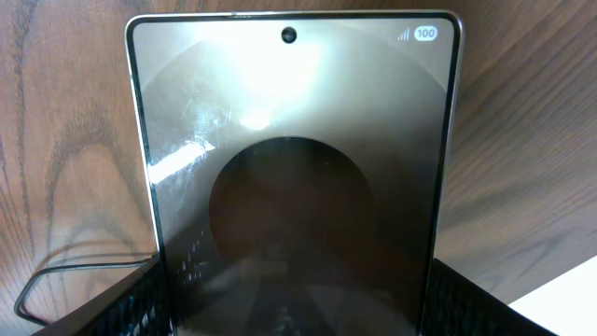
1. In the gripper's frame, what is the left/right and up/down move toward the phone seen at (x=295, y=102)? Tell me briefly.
That's 0.1 cm to the left and 5.4 cm up.
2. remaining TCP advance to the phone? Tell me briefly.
The phone is 0.5 cm ahead.
